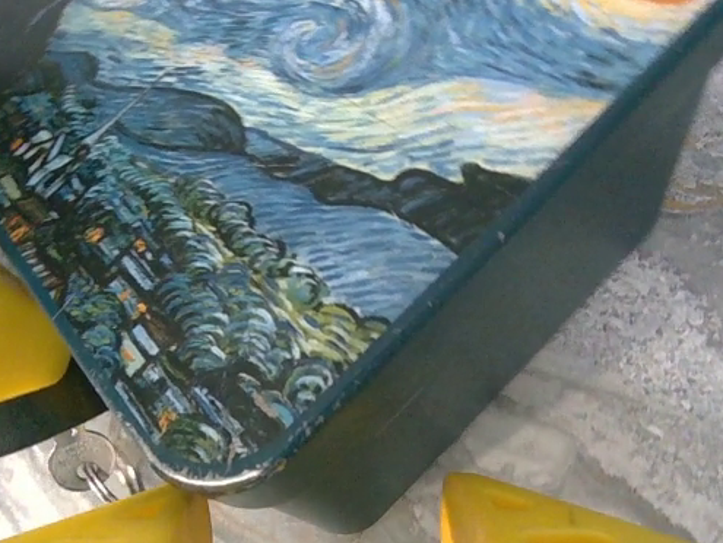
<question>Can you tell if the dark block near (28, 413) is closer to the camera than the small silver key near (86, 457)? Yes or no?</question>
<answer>Yes</answer>
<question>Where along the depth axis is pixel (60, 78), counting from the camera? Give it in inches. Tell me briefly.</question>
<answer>Pixel (60, 78) lies at roughly 4.1in from the camera.</answer>
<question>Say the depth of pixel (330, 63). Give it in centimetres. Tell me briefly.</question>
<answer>The z-distance from the camera to pixel (330, 63) is 9.3cm.</answer>
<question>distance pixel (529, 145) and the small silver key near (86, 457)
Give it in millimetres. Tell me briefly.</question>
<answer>The small silver key near (86, 457) lies at a distance from pixel (529, 145) of about 157mm.</answer>
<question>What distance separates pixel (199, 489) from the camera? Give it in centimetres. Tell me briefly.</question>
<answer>From where the picture was taken, pixel (199, 489) is about 6.5cm away.</answer>
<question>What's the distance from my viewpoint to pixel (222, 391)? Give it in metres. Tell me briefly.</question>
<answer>Measured from the camera, pixel (222, 391) is 0.070m away.</answer>
